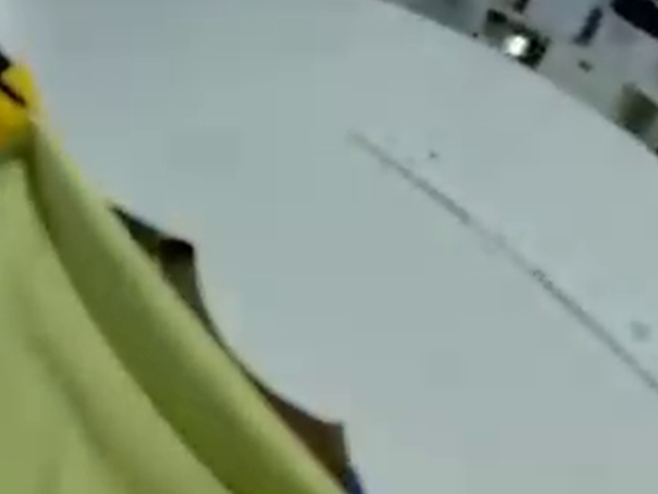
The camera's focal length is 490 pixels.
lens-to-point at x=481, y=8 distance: 236 centimetres.
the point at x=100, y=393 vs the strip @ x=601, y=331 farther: The strip @ x=601, y=331.
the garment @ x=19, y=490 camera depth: 12 centimetres.
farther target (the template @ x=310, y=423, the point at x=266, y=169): The point at x=266, y=169.
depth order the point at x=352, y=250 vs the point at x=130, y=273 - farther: The point at x=352, y=250.
